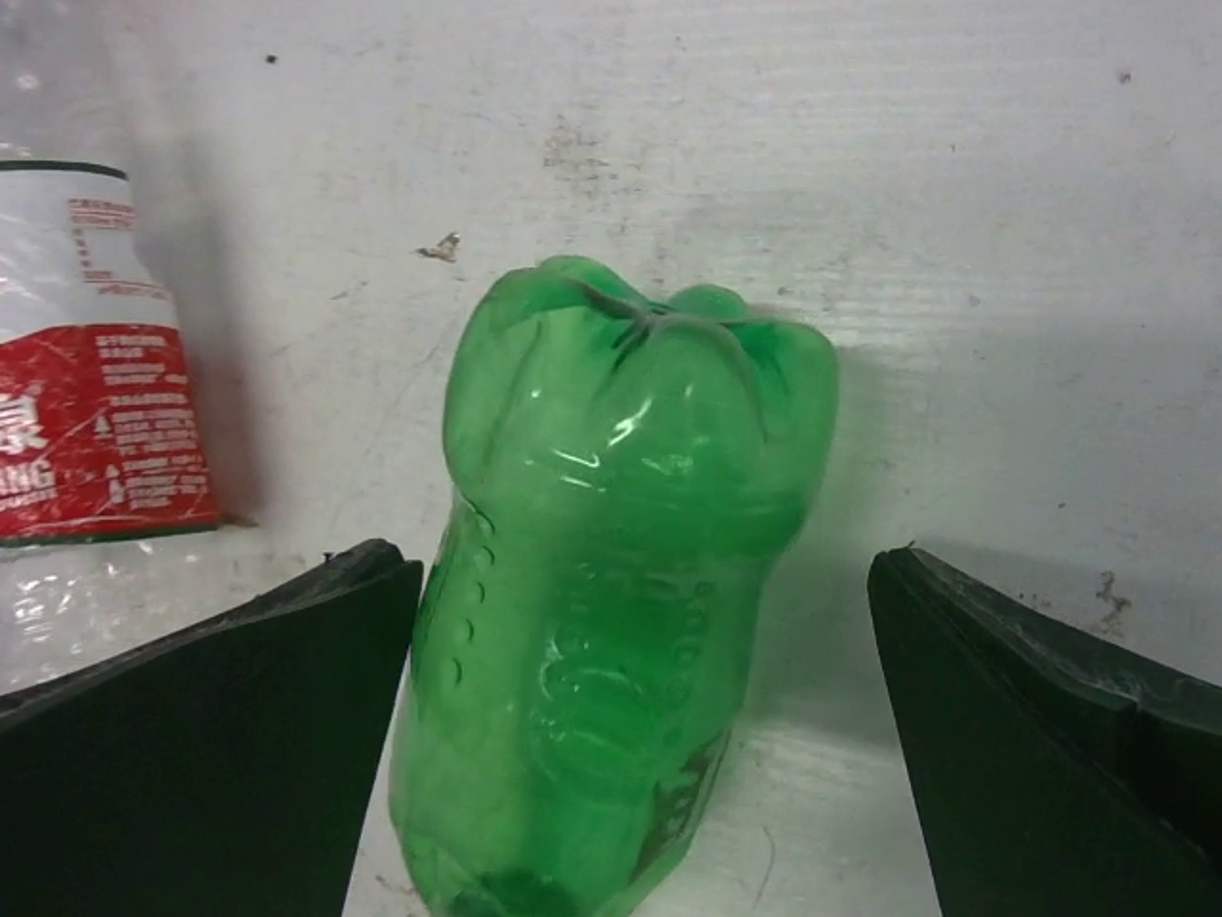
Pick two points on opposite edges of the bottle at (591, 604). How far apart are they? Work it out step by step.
Real span ≈ 5.2 cm
Edges: (433, 571), (752, 639)
Span in pixels = √((752 − 433)² + (639 − 571)²) = 326 px
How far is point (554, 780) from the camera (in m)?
0.12
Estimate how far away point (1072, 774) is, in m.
0.08
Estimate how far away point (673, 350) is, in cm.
11.3
